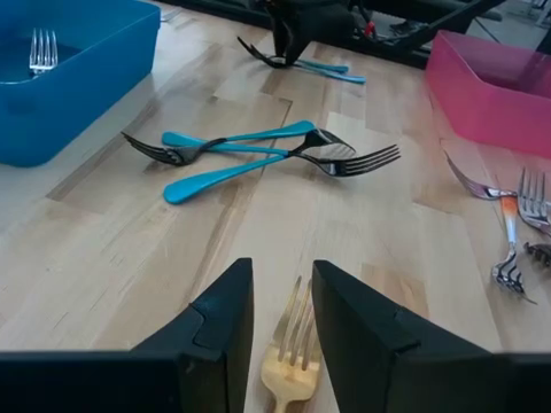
**Would you say the gold fork @ 292,352 sits under 9 centimetres away from the camera? Write 1 for yes and 0 for no.**
0

**For this image, determine the depth of point 160,147. No need to be exact. Answer in a sentence.**
From the viewpoint of this photo, point 160,147 is 32 centimetres away.

**Next, the distance between point 476,277 and the gold fork @ 292,352. No need to be exact. Answer in a sentence.**
The segment joining point 476,277 and the gold fork @ 292,352 has a length of 16 centimetres.

**In this picture, how far from the camera is point 481,197? No need to be exact. Answer in a sentence.**
The picture puts point 481,197 at a depth of 36 centimetres.

**Say the depth of point 476,277. No need to be exact. Answer in a sentence.**
The camera sees point 476,277 at a depth of 28 centimetres.

**So how far away from us is point 202,215 in this picture? No need to be exact. Answer in a sentence.**
From where the picture was taken, point 202,215 is about 26 centimetres away.

**How far away does point 31,40 sit from the point where this was shot? No need to be exact. Answer in a sentence.**
By my estimate, point 31,40 is 42 centimetres from the camera.

